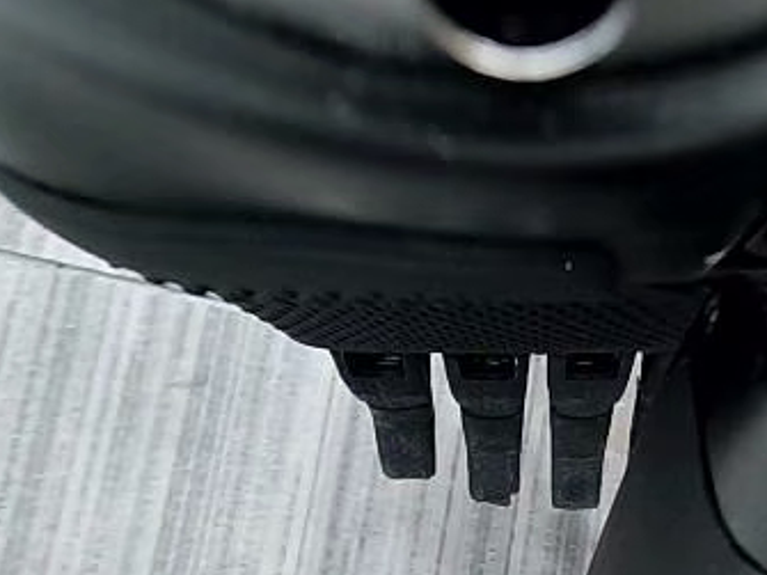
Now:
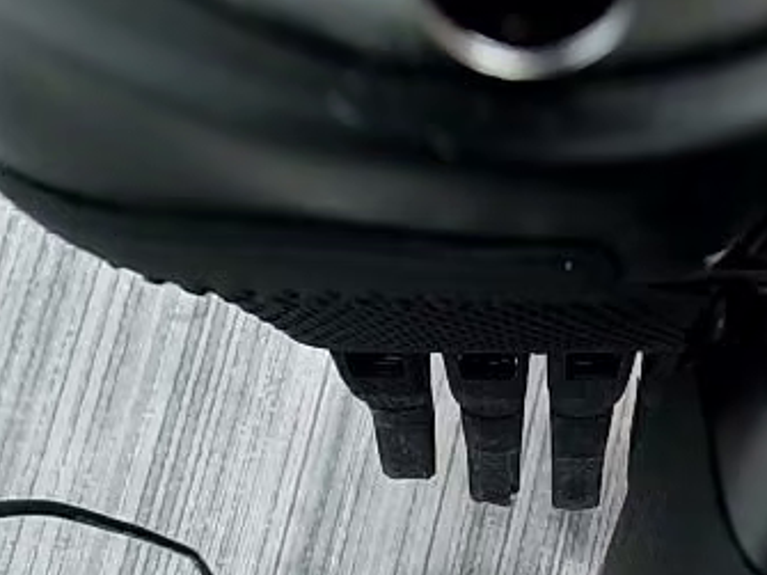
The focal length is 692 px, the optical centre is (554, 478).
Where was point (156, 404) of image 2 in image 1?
[162, 471]
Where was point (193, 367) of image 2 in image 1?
[196, 433]
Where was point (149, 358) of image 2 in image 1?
[153, 427]
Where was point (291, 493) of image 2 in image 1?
[298, 547]
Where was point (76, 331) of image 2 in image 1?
[81, 406]
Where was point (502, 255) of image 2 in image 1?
on the gripper
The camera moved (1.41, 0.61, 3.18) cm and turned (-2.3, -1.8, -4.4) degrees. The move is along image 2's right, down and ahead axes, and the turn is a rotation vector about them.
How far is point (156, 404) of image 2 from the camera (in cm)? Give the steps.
In image 1: (162, 471)
Lens distortion: small
Without the rotation = (162, 471) rotated by (2.3, 1.8, 4.4) degrees = (192, 415)
Parallax in x = 192 - 156 = 36 px
Pixels from centre = 192 - 554 = -362 px
Depth = (focal length * move right - pixels from centre * move ahead) / parallax = (692 * 1.41 - (-362) * 3.18) / 36 = (975.72 - (-1151.16)) / 36 = 2126.88 / 36 = 59.1 cm
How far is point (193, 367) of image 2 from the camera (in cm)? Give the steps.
In image 1: (196, 433)
Lens distortion: small
Without the rotation = (196, 433) rotated by (2.3, 1.8, 4.4) degrees = (227, 380)
Parallax in x = 227 - 193 = 34 px
Pixels from centre = 227 - 554 = -327 px
Depth = (focal length * move right - pixels from centre * move ahead) / parallax = (692 * 1.41 - (-327) * 3.18) / 34 = (975.72 - (-1039.86)) / 34 = 2015.58 / 34 = 59.3 cm
